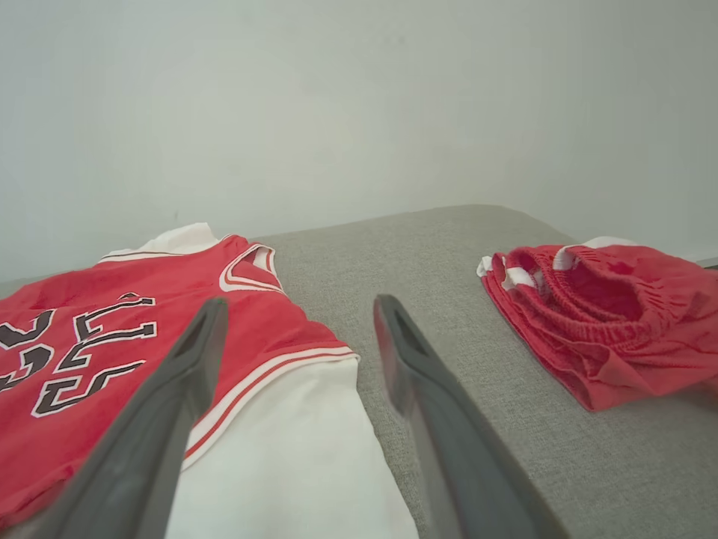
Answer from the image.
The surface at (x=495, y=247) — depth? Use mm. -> 384 mm
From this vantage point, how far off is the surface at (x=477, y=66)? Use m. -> 0.597 m
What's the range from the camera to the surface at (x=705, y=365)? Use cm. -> 20.2 cm
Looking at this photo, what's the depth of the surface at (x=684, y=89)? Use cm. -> 69.1 cm
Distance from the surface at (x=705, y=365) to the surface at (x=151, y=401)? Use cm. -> 26.1 cm
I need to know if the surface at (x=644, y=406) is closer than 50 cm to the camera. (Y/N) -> Y
